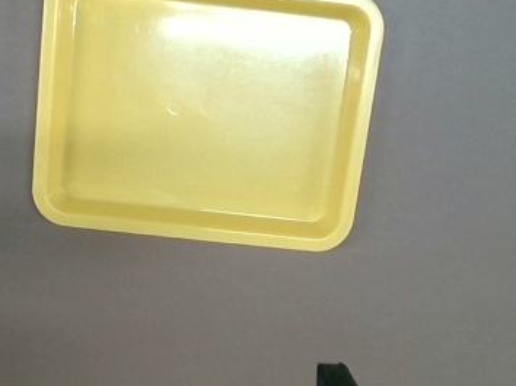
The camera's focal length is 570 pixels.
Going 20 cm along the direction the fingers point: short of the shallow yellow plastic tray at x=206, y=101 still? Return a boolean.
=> True
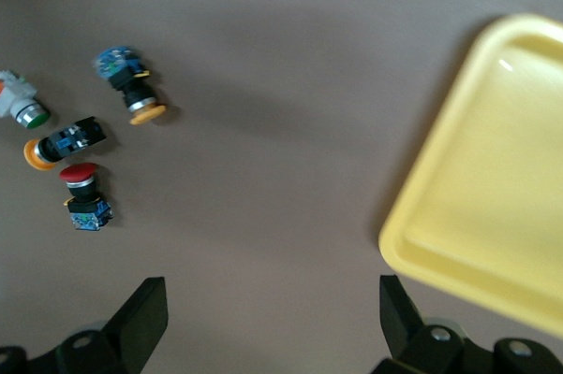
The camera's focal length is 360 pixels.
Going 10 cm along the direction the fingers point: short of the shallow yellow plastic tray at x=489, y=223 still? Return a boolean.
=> True
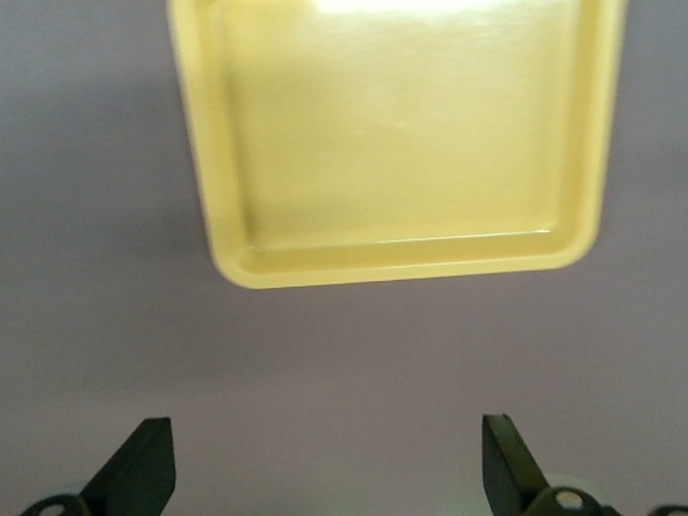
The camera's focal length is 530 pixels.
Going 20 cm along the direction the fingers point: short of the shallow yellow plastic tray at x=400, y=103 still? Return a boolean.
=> True
